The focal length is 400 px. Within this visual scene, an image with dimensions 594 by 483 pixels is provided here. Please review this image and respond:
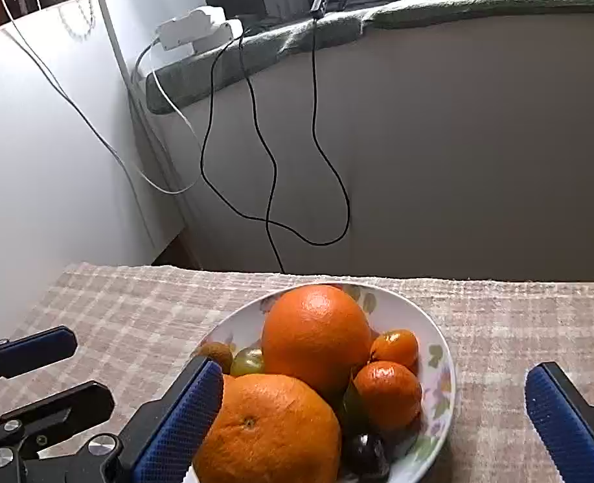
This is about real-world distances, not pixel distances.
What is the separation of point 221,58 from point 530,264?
58.9 centimetres

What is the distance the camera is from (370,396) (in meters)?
0.179

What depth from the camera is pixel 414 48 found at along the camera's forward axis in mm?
451

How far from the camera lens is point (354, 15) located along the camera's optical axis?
1.506 ft

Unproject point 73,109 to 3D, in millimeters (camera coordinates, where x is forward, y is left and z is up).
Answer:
(580, 392, 222)

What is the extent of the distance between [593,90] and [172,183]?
2.425 ft

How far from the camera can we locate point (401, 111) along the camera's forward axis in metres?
0.509

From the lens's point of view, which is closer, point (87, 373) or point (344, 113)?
point (87, 373)

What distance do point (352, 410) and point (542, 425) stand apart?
107mm

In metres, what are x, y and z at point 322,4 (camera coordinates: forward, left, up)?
(0.491, -0.022, 0.333)

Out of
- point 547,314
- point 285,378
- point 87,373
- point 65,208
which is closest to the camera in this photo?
point 285,378

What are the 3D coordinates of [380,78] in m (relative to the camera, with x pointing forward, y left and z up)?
(0.493, -0.105, 0.218)

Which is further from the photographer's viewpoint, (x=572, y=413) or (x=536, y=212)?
(x=536, y=212)

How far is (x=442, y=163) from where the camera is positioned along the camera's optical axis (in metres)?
0.528

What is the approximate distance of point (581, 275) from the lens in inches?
20.88

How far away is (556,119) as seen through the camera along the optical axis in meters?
0.420

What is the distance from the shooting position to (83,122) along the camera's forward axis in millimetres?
603

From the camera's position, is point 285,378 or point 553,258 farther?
point 553,258

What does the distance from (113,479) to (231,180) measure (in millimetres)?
656

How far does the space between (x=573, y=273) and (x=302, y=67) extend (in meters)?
0.533

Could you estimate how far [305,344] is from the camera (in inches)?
7.93

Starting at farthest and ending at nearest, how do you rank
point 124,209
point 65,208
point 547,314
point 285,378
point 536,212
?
point 124,209, point 65,208, point 536,212, point 547,314, point 285,378

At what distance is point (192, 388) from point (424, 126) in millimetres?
494
